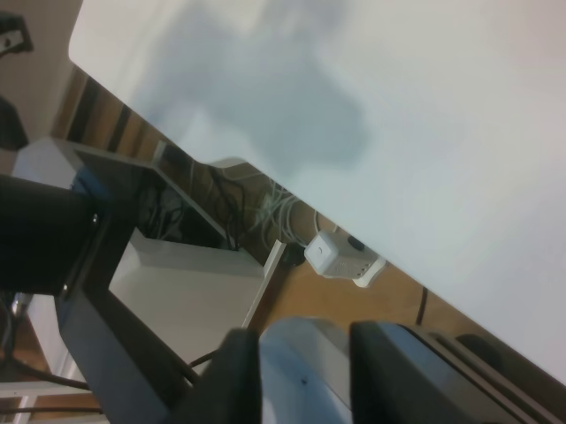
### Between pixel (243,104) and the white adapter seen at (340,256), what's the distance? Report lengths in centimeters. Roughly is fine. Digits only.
58

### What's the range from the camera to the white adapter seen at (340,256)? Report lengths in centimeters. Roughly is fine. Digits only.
96

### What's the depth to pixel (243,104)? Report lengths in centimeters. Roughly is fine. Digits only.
42

